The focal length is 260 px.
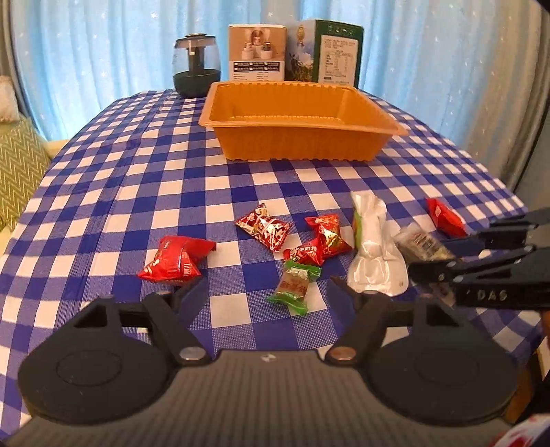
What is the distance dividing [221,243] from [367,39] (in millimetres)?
854

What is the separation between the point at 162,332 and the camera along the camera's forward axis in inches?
2.64

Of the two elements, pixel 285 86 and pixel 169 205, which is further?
pixel 285 86

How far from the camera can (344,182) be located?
30.9cm

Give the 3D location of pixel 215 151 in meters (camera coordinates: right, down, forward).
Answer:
(-0.075, -0.098, 0.355)

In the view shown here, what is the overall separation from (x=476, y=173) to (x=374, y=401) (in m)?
0.505

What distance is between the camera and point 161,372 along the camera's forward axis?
50 millimetres

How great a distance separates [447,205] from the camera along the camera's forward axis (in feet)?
0.928

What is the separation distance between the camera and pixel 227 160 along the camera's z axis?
337 millimetres

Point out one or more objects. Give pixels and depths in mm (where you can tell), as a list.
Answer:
- white box (258, 52): 507 mm
- dark sesame snack packet (423, 244)
- green candy (296, 285): 182 mm
- dark glass jar (196, 65)
- green box (327, 52): 460 mm
- white foil pouch (371, 248): 200 mm

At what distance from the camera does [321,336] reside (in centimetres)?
16.4

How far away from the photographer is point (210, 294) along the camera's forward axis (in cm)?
18.8

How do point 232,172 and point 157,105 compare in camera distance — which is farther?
point 157,105

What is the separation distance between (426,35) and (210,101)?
34.16 inches

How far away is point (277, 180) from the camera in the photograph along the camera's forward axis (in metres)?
0.306

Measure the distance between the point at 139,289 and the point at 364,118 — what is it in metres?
0.405

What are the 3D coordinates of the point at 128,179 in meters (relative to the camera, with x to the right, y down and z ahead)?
(-0.184, -0.052, 0.300)

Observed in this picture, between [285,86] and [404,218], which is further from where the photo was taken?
[285,86]
